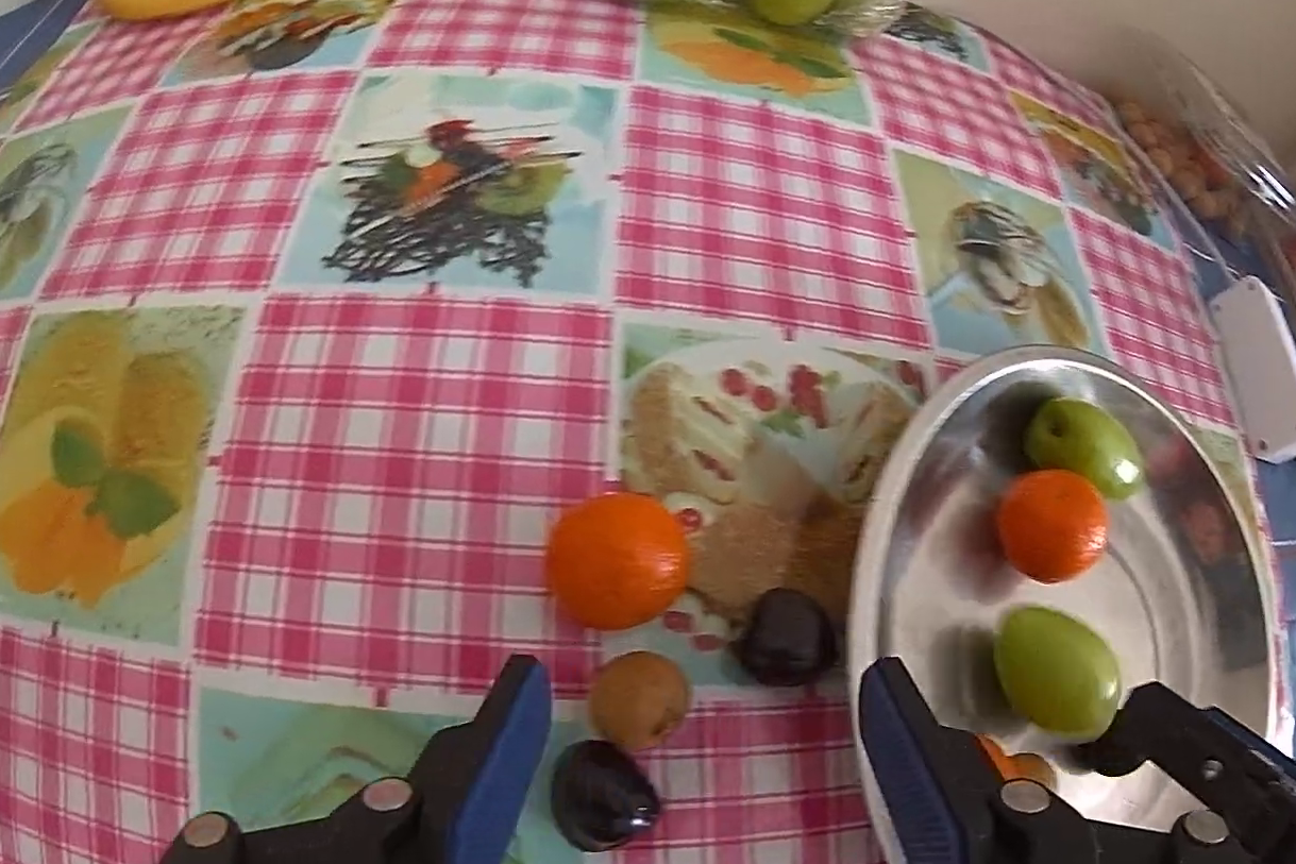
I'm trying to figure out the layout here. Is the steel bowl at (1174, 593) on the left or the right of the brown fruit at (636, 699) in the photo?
right
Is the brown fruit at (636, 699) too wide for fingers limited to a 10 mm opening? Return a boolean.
True
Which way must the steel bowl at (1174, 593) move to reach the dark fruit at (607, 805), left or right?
left
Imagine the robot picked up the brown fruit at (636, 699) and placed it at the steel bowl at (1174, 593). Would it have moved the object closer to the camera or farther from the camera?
farther
